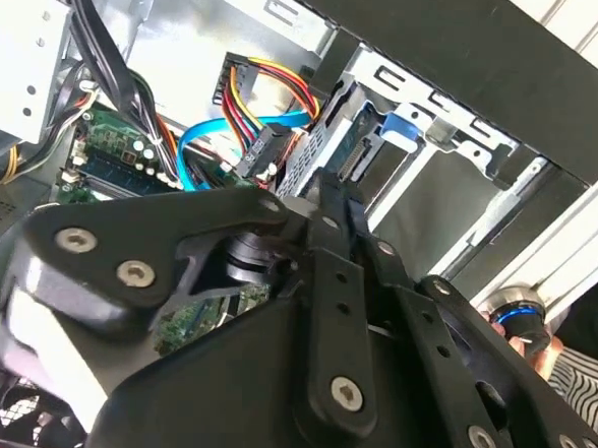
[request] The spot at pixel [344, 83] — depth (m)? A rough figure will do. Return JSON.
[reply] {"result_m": 0.23}
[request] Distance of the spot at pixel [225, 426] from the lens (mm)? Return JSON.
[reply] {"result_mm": 58}
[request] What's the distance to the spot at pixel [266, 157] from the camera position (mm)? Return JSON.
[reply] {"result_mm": 158}
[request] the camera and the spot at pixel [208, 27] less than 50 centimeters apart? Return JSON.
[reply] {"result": true}
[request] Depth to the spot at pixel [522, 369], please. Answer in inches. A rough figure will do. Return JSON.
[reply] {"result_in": 4}
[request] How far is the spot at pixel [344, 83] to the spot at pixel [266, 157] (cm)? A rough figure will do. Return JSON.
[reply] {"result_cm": 9}
